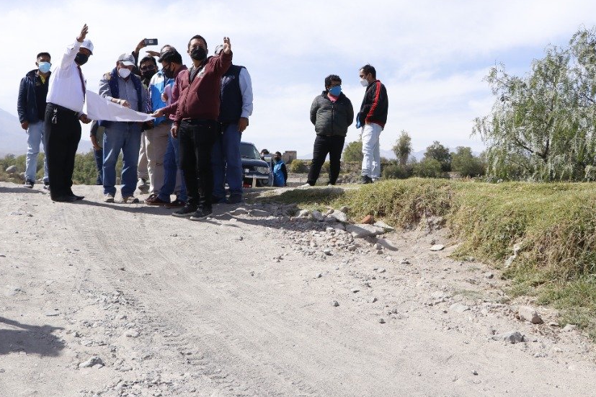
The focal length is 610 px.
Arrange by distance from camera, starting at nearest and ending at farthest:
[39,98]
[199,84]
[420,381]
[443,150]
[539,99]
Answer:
[420,381], [199,84], [39,98], [539,99], [443,150]

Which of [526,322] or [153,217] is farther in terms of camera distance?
[153,217]

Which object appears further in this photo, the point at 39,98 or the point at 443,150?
the point at 443,150

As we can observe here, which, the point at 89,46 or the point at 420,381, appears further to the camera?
the point at 89,46

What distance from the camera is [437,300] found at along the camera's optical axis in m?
5.44

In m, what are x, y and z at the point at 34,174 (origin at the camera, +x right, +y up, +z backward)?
(-4.86, 0.45, -11.46)

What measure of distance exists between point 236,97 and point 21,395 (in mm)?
6296

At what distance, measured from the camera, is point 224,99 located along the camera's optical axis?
9126 millimetres

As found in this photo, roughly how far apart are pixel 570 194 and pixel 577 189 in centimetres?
56

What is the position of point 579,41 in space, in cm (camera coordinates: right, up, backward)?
(613, 342, -1305)

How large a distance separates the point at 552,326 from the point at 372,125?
628 cm

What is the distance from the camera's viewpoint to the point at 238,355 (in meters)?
4.19

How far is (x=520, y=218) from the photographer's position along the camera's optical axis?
6296 millimetres

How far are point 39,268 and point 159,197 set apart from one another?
387 centimetres

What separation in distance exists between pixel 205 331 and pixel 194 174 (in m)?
4.20

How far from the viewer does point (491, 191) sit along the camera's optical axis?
7.24 m

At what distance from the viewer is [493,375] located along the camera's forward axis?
4099mm

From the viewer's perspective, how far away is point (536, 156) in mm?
12539

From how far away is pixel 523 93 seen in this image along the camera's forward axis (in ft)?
43.5

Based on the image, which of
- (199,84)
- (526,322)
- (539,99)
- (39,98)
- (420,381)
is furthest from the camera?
(539,99)

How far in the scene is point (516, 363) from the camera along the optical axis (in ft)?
14.1

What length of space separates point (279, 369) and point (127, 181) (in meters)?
6.41

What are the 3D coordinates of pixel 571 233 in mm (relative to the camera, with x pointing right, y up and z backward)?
(2545, -321, -5668)
